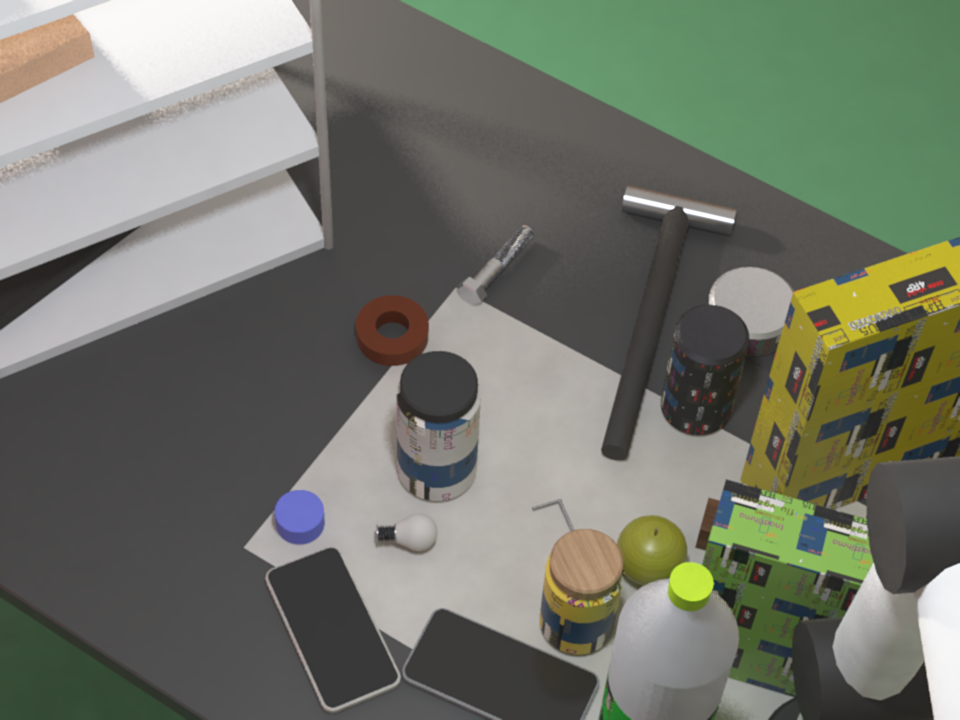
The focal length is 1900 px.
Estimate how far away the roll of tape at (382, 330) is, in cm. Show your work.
Actual span ≈ 6.8 cm
Opposite edges: (356, 330), (428, 330)
Span in pixels = 428 − 356 = 72 px
Distance = focal length × actual span ÷ span in pixels = 1900 × 6.8 ÷ 72 = 179.4 cm
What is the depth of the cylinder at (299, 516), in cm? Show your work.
Actual span ≈ 4.9 cm
Opposite edges: (297, 490), (302, 544)
Span in pixels = √((302 − 297)² + (544 − 490)²) = 54 px
Distance = focal length × actual span ÷ span in pixels = 1900 × 4.9 ÷ 54 = 172.4 cm
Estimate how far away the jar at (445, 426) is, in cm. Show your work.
Actual span ≈ 6.9 cm
Opposite edges: (397, 426), (478, 426)
Span in pixels = 478 − 397 = 81 px
Distance = focal length × actual span ÷ span in pixels = 1900 × 6.9 ÷ 81 = 161.9 cm
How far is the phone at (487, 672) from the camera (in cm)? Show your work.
Actual span ≈ 15.5 cm
Opposite edges: (417, 642), (585, 714)
Span in pixels = √((585 − 417)² + (714 − 642)²) = 183 px
Distance = focal length × actual span ÷ span in pixels = 1900 × 15.5 ÷ 183 = 160.9 cm
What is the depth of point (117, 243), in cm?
183.4
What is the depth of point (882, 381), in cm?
153.6
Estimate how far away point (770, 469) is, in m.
1.64
